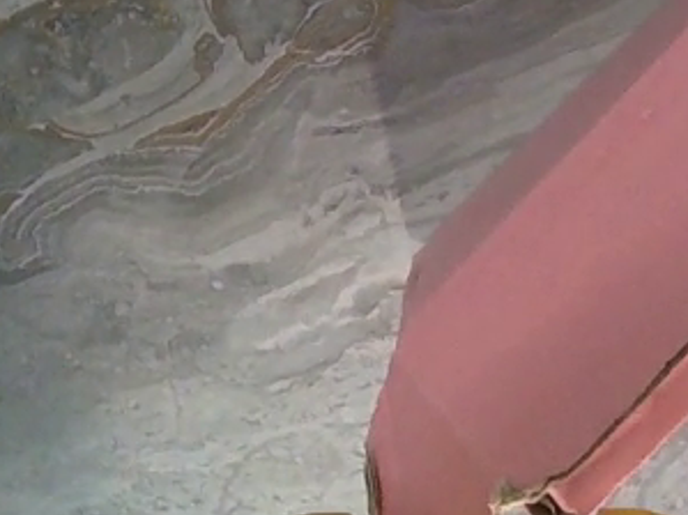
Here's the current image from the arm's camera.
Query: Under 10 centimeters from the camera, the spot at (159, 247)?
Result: no
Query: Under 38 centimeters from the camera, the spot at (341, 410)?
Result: yes
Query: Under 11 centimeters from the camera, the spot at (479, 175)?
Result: no
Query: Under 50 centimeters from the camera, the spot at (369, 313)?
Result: yes
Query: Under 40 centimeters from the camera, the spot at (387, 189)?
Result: yes
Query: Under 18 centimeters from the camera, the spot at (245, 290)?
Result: no
